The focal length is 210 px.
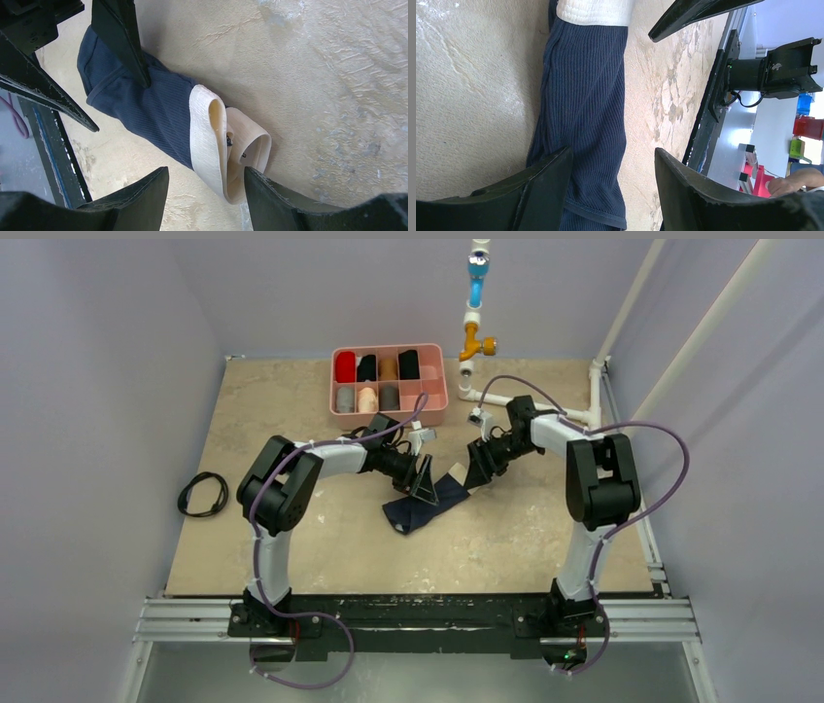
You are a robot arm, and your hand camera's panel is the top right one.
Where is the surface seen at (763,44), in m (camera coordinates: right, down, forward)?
(0.465, -0.236, 0.680)

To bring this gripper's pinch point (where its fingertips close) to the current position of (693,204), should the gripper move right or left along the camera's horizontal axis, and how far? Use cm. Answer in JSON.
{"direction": "right", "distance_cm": 3.1}

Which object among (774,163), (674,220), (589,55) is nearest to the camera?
(674,220)

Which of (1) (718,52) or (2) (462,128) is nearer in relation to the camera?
(2) (462,128)

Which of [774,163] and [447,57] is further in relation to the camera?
[774,163]

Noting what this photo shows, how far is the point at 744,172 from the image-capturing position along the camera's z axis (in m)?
0.789

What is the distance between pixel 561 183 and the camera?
123 mm

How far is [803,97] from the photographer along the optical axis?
232.4cm

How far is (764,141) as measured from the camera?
2.170 metres

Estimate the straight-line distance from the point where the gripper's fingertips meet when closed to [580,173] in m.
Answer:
0.027

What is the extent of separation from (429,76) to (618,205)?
0.148 metres

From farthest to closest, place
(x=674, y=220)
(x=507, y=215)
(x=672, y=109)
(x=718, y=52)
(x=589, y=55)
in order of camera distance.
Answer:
(x=718, y=52) > (x=672, y=109) > (x=589, y=55) > (x=674, y=220) > (x=507, y=215)

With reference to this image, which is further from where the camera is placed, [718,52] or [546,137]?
[718,52]

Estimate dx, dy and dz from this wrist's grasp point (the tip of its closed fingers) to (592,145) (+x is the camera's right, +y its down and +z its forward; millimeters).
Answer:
(-15, -3, 4)

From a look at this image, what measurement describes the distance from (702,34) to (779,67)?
146mm

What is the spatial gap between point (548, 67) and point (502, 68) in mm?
25

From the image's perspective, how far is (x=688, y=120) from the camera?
0.335 m

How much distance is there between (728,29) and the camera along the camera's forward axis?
434mm

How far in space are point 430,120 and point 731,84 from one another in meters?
0.448

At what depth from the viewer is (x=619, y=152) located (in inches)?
6.62

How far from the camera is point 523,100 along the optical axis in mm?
126

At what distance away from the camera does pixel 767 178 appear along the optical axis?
3.075 feet

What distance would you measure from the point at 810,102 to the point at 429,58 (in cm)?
308.1

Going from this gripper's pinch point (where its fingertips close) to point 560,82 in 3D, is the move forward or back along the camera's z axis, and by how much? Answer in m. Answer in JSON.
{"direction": "back", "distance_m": 0.025}

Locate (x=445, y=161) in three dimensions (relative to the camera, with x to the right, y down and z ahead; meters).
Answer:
(-0.087, 0.022, 0.101)

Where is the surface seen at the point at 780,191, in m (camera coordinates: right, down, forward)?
(0.574, 0.271, 0.744)

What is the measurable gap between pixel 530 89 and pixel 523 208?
0.077 metres
